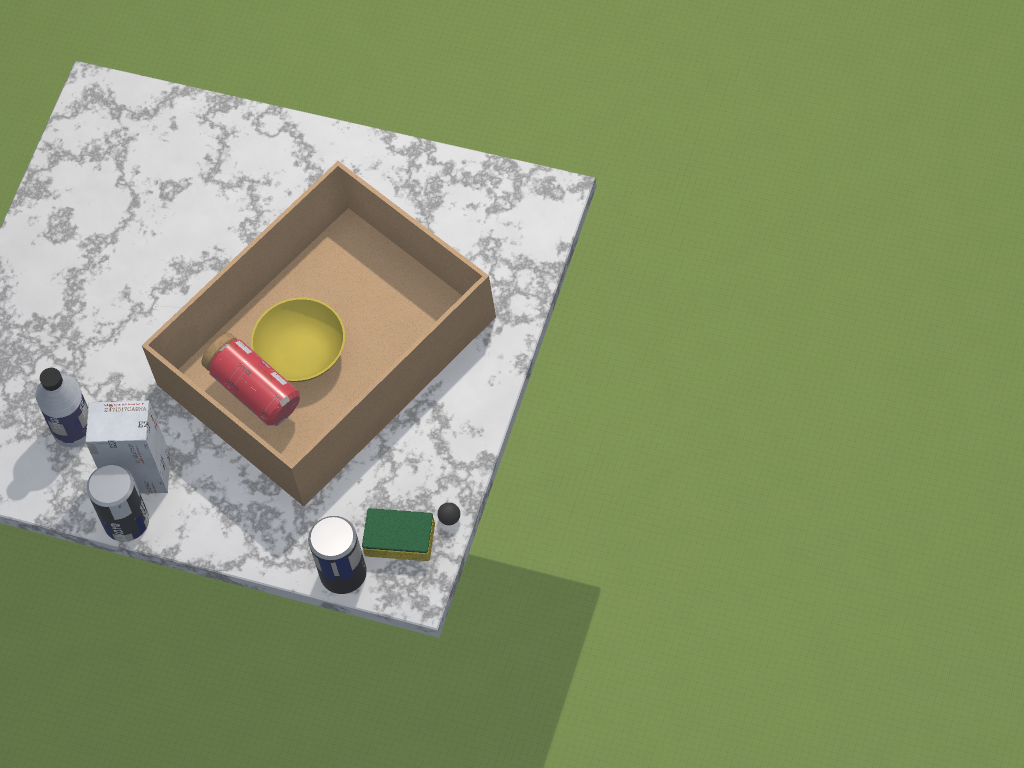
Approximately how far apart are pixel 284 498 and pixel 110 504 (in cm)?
25.8

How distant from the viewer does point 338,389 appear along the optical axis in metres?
4.299

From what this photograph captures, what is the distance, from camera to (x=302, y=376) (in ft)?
14.116

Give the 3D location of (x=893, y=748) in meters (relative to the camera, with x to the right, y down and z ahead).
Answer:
(0.619, 0.592, 4.860)

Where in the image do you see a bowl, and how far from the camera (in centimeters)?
(299, 338), 433.9 centimeters

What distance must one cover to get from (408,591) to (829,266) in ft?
4.705

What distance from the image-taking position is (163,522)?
422.5cm

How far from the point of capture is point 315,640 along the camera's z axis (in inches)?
198.09

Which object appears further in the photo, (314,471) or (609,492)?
(609,492)

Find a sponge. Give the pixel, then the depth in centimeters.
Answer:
[398,534], 414.9 centimeters

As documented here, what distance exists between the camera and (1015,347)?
518.6cm

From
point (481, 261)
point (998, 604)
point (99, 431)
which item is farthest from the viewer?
point (998, 604)

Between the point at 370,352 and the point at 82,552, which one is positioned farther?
the point at 82,552

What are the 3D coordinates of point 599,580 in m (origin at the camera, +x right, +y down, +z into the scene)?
(0.147, 0.331, 5.042)

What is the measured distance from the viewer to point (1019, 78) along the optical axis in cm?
544.4

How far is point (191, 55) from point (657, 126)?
892mm

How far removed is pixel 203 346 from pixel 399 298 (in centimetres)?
29.3

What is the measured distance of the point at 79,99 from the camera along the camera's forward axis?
457.5cm

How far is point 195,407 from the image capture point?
425.8 cm
